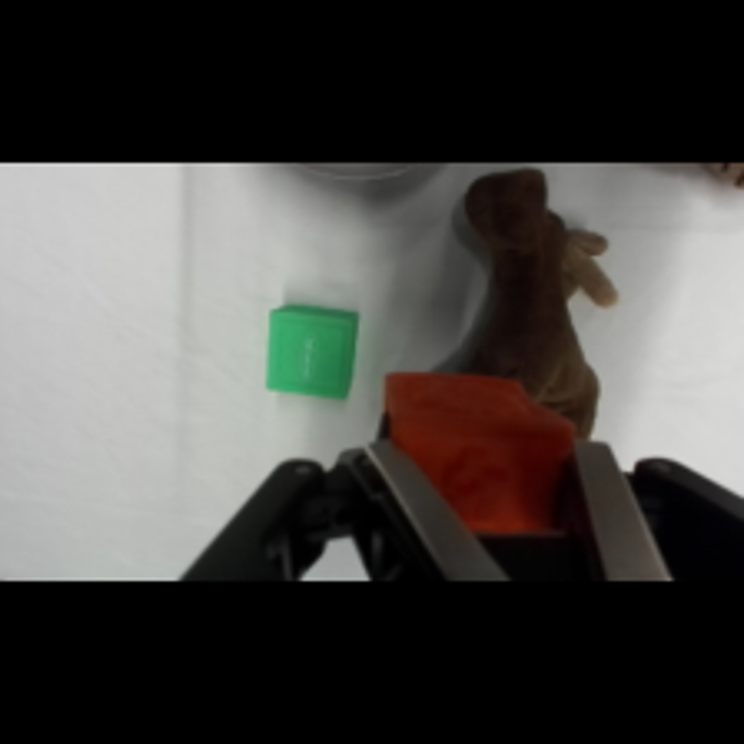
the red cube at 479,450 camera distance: 112 mm
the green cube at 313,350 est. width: 53 mm
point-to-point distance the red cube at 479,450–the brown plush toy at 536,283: 174 mm
